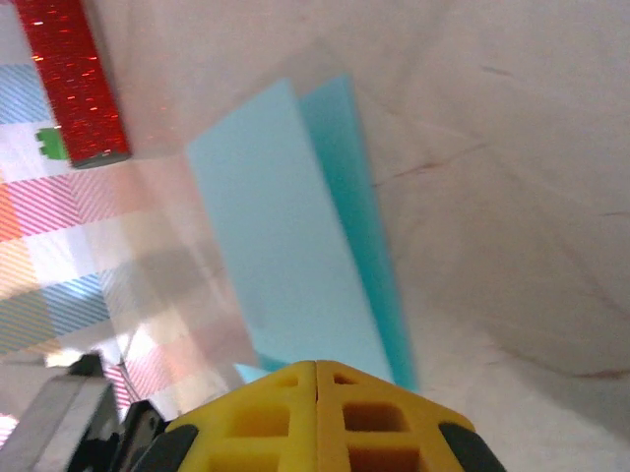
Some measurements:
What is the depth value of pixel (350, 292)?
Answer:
I'd say 0.124 meters.
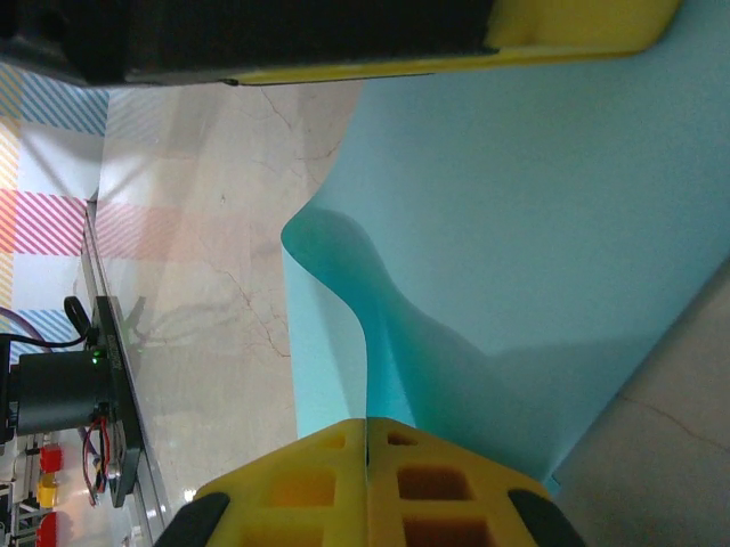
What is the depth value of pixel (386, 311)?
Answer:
I'd say 0.109 meters.
